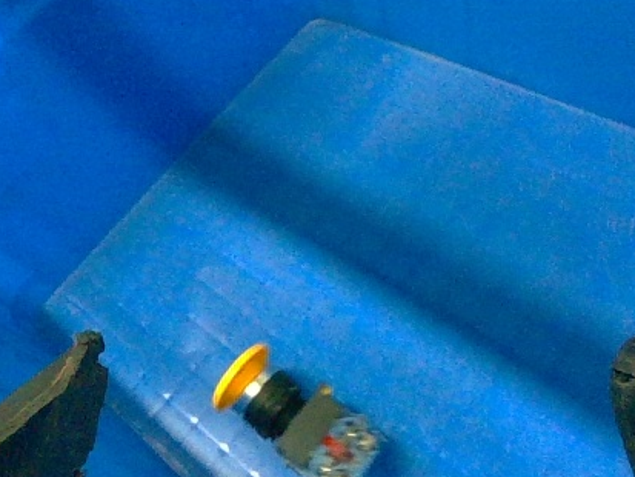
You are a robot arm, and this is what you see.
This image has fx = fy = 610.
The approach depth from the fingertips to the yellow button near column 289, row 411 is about 130 mm.
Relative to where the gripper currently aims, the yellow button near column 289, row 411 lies 15 mm left and 153 mm down.
